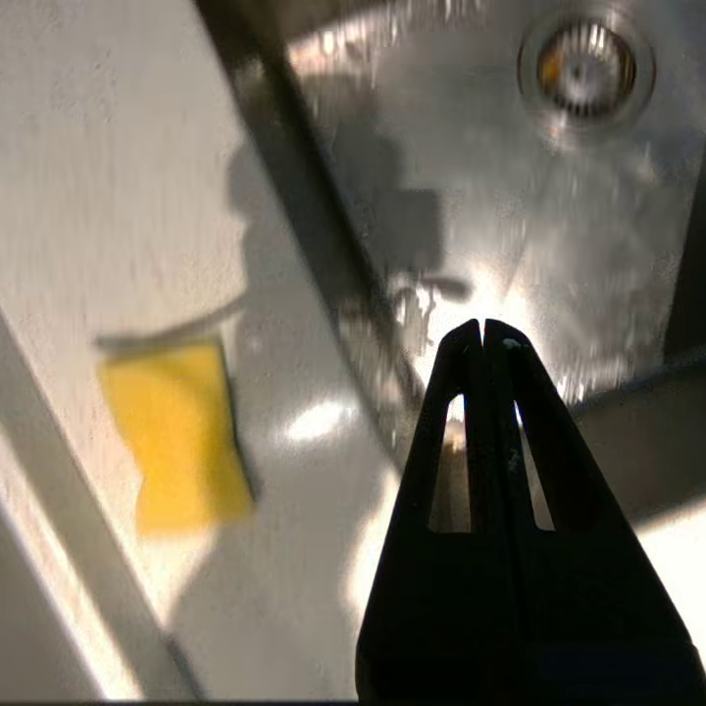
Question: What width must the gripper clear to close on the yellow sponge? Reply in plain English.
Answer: The true width of the yellow sponge is 5.7 centimeters.

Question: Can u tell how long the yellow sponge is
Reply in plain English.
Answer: At its longest, the yellow sponge measures roughly 10.1 centimeters.

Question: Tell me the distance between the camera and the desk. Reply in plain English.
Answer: From the look of it, the desk is 31.9 centimeters from the camera.

